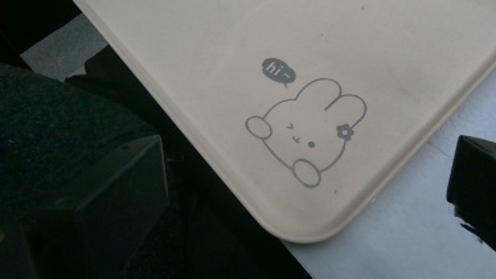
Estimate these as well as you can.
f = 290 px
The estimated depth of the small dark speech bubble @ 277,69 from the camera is 225 millimetres.
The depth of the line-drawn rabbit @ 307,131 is 196 millimetres.
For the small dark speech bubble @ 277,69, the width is 17 millimetres.
